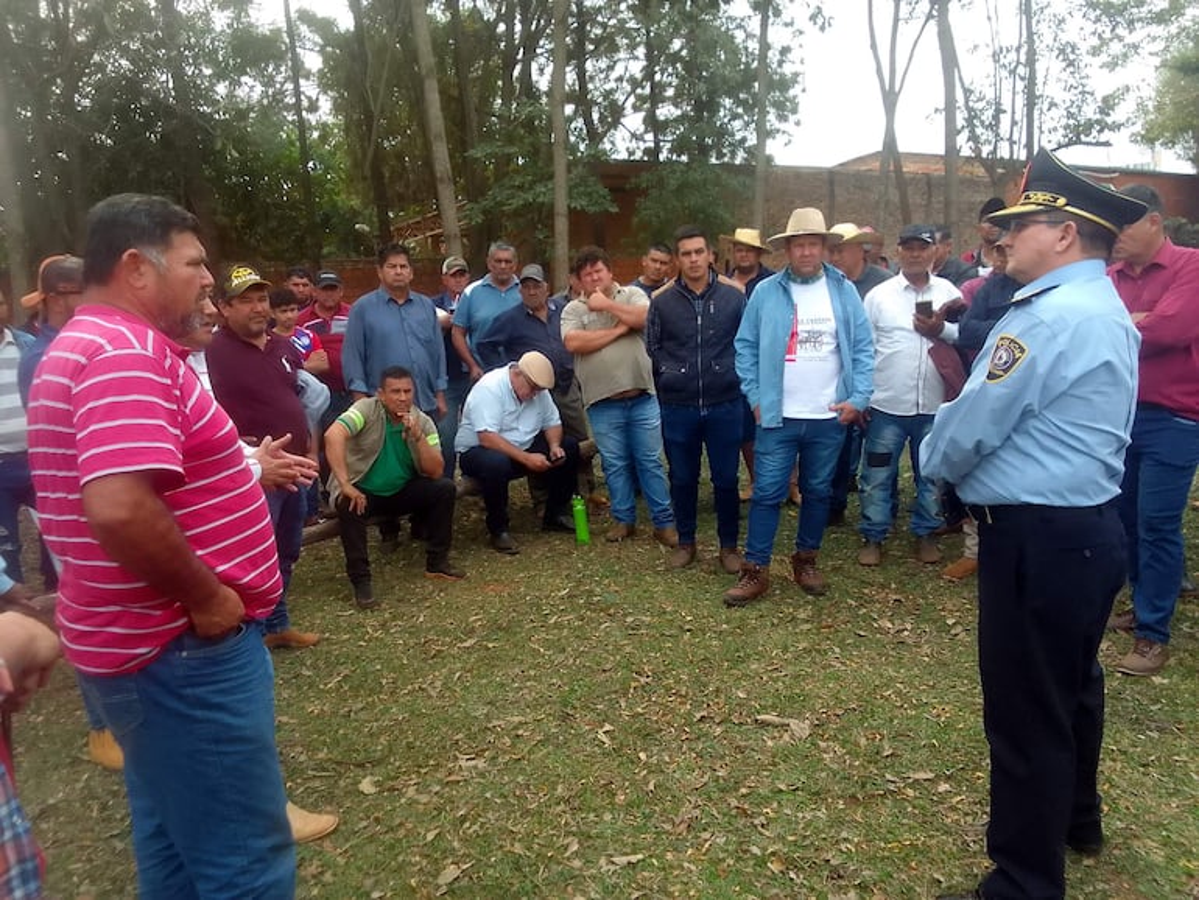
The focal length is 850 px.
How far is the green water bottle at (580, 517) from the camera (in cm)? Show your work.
Edge pixels: (577, 494), (584, 545)
True span ≈ 36.8 cm
Span in pixels = √((584 − 577)² + (545 − 494)²) = 51 px
Distance = focal length × true span / span in pixels = 850 × 36.8 / 51 = 613.3 cm
